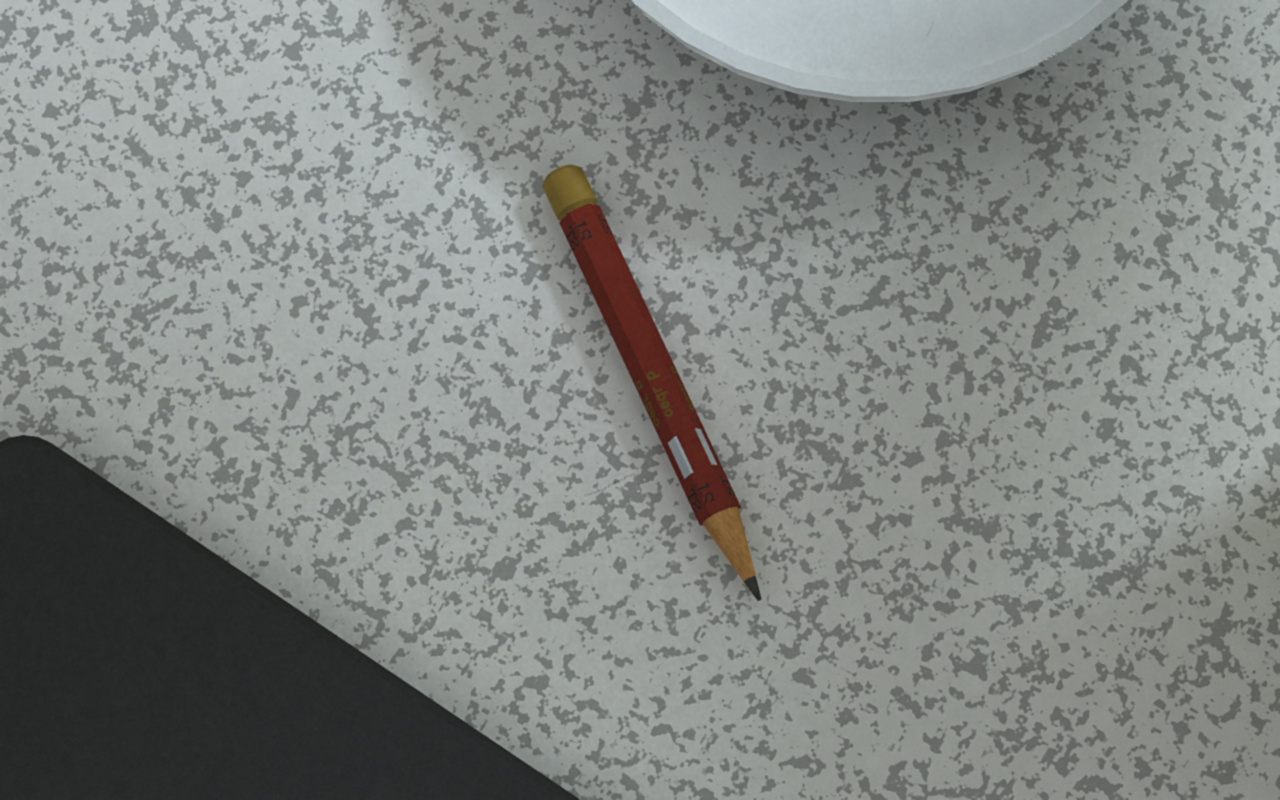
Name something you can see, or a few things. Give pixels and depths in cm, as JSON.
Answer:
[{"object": "pencil", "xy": [650, 366], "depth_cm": 52.0}]

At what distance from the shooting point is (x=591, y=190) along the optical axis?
53.2cm

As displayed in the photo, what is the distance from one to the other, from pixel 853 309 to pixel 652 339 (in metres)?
0.037

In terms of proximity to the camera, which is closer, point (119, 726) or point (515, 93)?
point (119, 726)

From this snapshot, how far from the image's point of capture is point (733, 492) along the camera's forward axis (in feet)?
1.695

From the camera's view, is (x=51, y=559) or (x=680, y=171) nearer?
(x=51, y=559)

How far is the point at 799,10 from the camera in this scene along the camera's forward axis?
1.780 ft

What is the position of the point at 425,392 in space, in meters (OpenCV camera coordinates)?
(-0.038, -0.001, 0.527)

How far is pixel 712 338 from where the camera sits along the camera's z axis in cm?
53.0

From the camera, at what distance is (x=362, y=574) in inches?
20.36

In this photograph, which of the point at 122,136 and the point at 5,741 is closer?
the point at 5,741

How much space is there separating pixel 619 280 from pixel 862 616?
0.072 metres

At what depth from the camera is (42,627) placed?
502mm

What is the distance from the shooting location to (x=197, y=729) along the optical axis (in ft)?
1.631

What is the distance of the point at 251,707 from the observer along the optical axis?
0.498m

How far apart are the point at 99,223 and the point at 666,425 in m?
0.109

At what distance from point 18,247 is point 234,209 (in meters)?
0.039

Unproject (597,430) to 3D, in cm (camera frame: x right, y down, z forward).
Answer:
(-0.7, 0.5, 52.5)
